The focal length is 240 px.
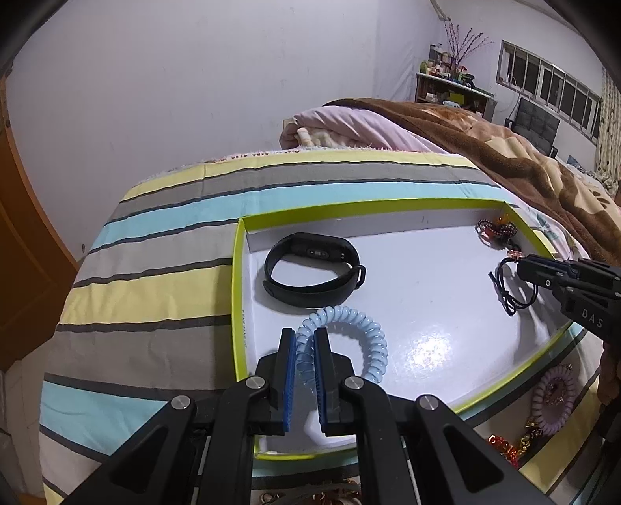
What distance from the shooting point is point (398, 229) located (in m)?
0.203

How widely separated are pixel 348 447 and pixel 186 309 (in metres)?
0.134

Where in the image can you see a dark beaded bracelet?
[498,231]

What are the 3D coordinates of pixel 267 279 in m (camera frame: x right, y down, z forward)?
(-0.027, 0.017, 0.152)

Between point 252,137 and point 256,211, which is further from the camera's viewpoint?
point 252,137

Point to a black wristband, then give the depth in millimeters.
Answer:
(313, 268), 175 millimeters

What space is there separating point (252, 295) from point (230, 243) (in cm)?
6.1

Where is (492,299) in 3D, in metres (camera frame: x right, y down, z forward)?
(0.148, 0.034, 0.153)

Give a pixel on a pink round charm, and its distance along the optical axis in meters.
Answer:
[514,255], 0.172 meters

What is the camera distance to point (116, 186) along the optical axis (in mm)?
816

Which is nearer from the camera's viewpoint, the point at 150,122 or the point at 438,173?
the point at 438,173

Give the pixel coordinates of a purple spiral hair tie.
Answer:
[553, 395]

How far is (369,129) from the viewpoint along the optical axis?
0.495m

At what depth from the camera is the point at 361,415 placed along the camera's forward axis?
0.193ft

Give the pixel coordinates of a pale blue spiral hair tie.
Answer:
(360, 335)

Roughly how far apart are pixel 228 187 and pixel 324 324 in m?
0.201

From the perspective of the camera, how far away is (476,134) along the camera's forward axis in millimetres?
591

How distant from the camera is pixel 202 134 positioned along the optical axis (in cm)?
98.1

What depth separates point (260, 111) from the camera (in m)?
1.101

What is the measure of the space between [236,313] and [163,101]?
1119 millimetres

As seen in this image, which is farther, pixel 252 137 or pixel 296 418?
pixel 252 137

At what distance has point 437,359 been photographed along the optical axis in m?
0.123
